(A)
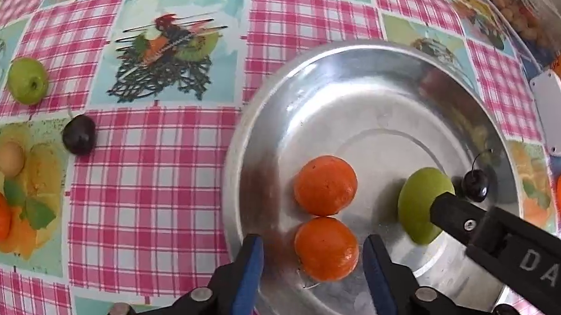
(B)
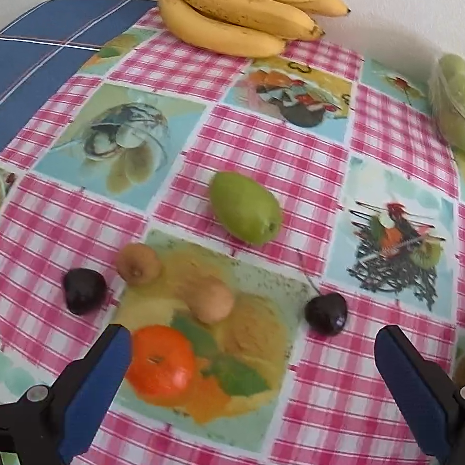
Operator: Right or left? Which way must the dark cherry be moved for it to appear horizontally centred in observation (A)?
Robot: left
